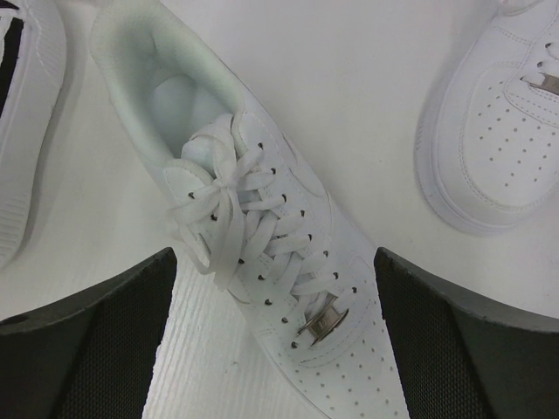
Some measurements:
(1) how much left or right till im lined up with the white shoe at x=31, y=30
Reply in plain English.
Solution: The off-center distance of the white shoe at x=31, y=30 from the gripper centerline is 18.1 centimeters left.
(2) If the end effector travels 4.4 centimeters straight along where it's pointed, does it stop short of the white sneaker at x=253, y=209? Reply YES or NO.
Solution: NO
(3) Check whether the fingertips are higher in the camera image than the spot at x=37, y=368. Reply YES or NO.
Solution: YES.
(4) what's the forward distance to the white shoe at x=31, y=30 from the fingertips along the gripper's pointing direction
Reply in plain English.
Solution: Depth-wise, along the approach, the white shoe at x=31, y=30 lies in front of the fingers by 18.8 centimeters.
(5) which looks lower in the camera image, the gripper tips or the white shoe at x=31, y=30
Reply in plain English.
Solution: In the camera image, the gripper tips appear lower than the white shoe at x=31, y=30.
